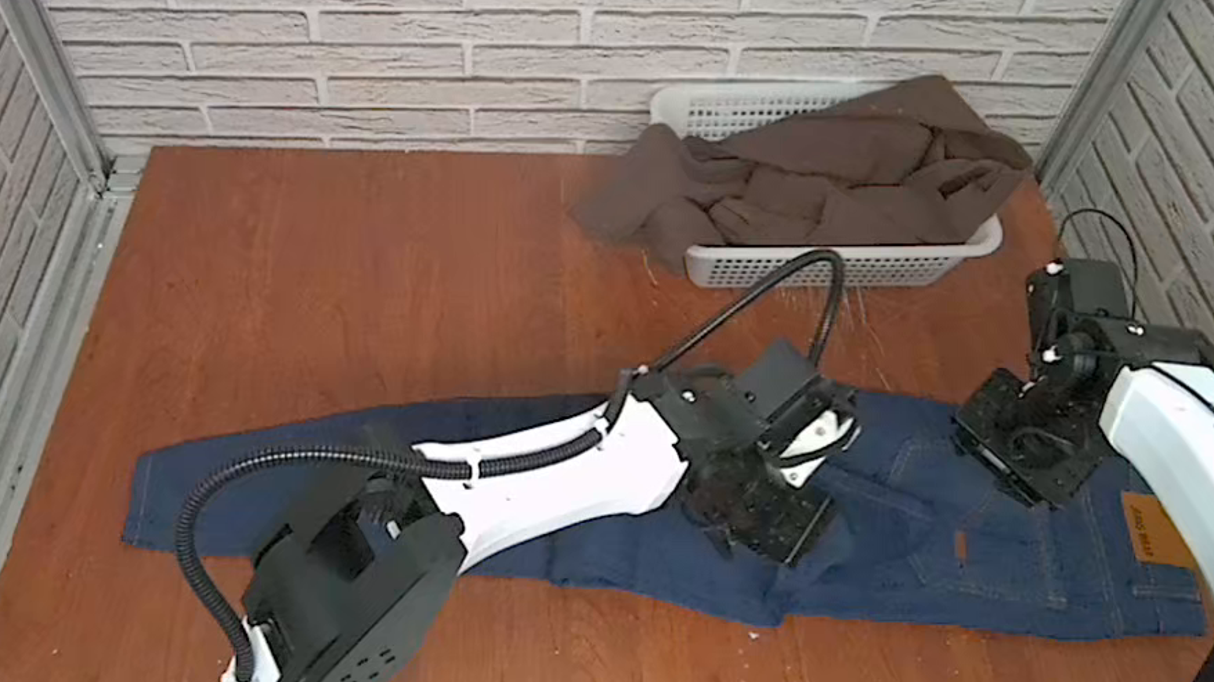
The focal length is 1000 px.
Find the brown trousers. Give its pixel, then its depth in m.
(907, 161), 1.150 m
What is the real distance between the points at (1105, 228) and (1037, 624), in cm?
53.8
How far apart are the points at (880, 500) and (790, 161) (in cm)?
41.4
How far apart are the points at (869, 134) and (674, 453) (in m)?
0.69
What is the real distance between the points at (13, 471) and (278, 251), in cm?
35.5
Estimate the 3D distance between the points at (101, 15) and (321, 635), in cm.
85.6
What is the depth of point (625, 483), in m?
0.61
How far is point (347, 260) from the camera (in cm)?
115.7
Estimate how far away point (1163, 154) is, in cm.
108.2
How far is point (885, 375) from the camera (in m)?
1.06
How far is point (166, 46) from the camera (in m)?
1.15
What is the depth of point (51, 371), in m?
1.07
